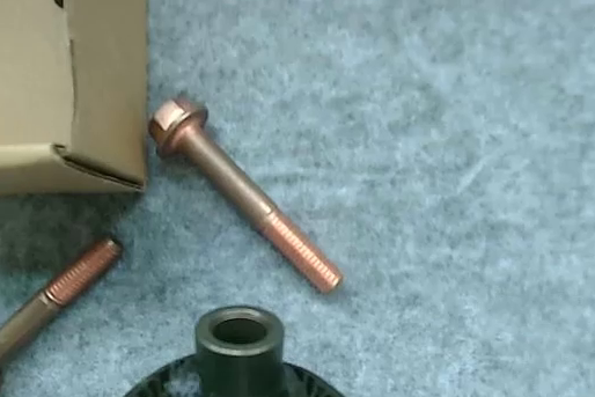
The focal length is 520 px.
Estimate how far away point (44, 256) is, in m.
0.179
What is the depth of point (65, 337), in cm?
18.0
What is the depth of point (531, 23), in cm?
14.9
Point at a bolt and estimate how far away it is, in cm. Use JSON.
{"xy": [243, 211], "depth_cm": 16.0}
